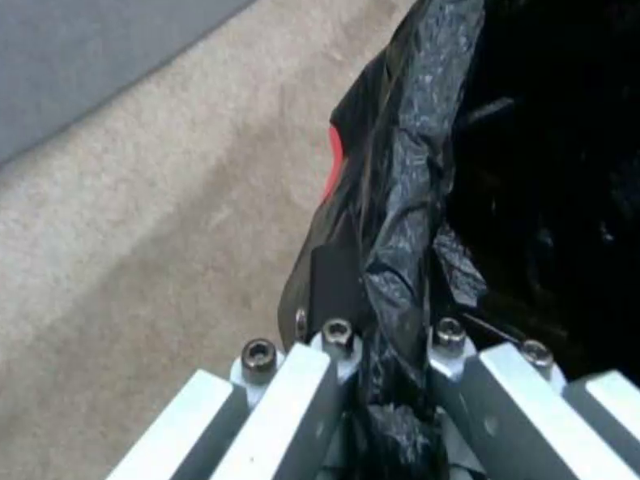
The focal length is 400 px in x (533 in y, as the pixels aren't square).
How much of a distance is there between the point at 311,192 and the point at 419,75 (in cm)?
38.7

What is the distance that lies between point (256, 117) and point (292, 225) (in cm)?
13.3

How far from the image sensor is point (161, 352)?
376 mm

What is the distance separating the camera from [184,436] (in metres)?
0.07

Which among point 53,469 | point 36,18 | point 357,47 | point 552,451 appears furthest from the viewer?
point 357,47

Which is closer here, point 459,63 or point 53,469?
point 459,63

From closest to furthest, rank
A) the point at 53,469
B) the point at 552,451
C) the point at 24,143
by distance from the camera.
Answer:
the point at 552,451 < the point at 53,469 < the point at 24,143

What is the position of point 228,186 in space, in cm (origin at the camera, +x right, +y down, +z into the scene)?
(-10.8, -4.8, 47.1)

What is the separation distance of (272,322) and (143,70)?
291 mm

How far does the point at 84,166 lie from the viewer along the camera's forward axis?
17.13 inches

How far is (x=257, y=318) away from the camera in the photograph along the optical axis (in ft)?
1.35

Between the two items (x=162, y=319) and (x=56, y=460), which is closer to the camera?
(x=56, y=460)

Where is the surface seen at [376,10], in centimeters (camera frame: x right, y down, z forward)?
(10.2, -30.7, 70.1)

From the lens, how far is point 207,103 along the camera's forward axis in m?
0.52

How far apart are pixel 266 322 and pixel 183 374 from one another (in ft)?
0.29

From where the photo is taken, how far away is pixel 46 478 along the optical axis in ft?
1.03

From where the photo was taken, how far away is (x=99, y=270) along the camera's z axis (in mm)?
394

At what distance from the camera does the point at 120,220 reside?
0.42 meters

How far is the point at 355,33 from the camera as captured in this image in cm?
65.8

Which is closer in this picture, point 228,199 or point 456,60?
point 456,60

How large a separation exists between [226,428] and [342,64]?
588 mm

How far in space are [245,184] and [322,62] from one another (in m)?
0.22

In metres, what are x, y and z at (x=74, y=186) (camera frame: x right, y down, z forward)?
(-0.260, -0.042, 0.423)
